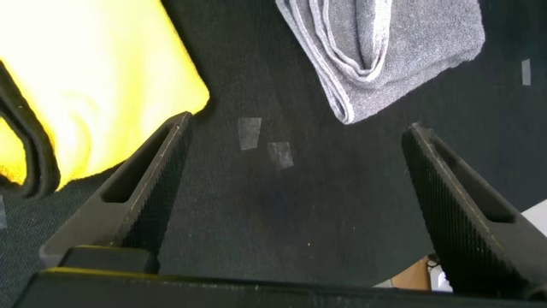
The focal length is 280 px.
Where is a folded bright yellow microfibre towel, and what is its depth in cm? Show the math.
Location: (85, 94)
Endpoints: (25, 97), (175, 30)
Size in pixels = sqrt((175 - 25)^2 + (97 - 30)^2) = 164 px
Actual size: about 9.9 cm
Depth = focal length * actual size / size in pixels = 280 * 9.9 / 164 = 16.9 cm
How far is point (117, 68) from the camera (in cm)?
17.2
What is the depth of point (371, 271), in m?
0.30
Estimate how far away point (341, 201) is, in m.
0.28
